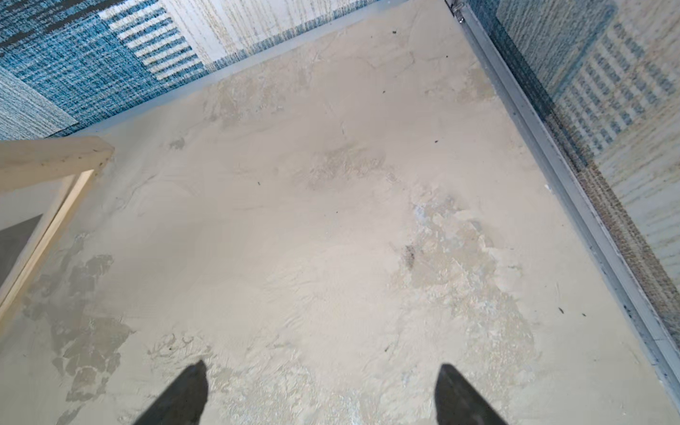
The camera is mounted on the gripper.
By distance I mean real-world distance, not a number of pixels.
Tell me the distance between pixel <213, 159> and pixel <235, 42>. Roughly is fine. 7 in
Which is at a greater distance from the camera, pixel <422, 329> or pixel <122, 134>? Pixel <122, 134>
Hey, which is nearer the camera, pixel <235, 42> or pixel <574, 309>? Pixel <574, 309>
